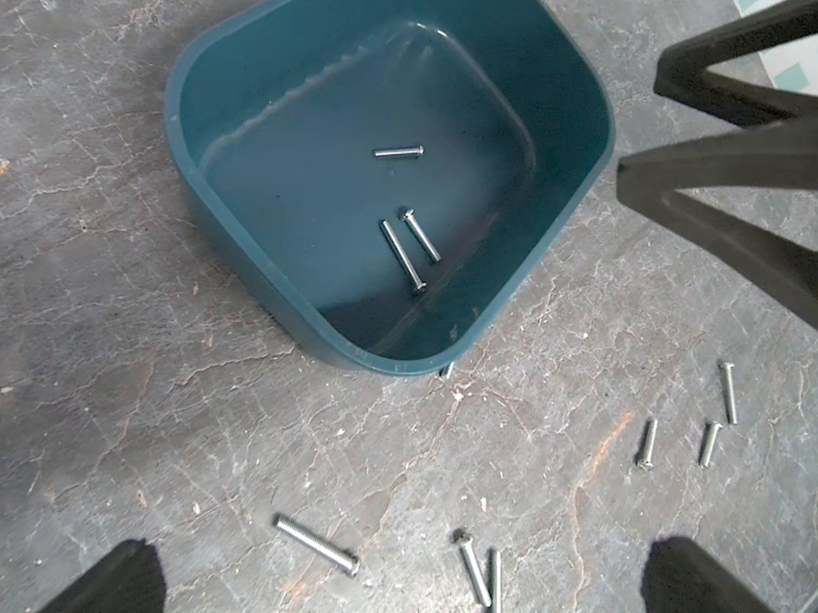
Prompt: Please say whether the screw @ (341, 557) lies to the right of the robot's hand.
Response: No

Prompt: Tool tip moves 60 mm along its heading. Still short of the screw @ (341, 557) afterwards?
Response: Yes

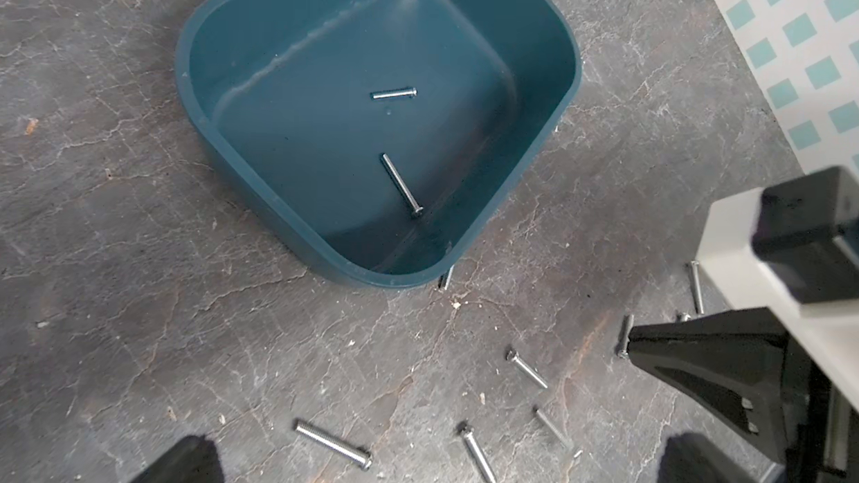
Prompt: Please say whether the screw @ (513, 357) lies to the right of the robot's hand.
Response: Yes

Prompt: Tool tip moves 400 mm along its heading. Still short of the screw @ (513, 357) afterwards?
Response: No

